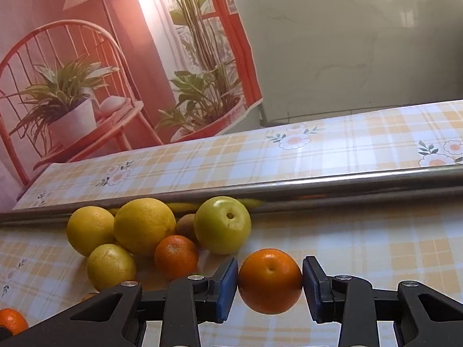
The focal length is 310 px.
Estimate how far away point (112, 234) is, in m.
0.274
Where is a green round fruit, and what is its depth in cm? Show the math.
Location: (221, 223)
Opposite edges: (222, 196), (222, 254)
Apparent size = 254 - 196 = 58 px
Physical size ~ 4.6 cm
Depth = focal length * physical size / apparent size = 310 * 4.6 / 58 = 24.6 cm
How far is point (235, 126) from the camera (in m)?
1.144
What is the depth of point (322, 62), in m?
1.210
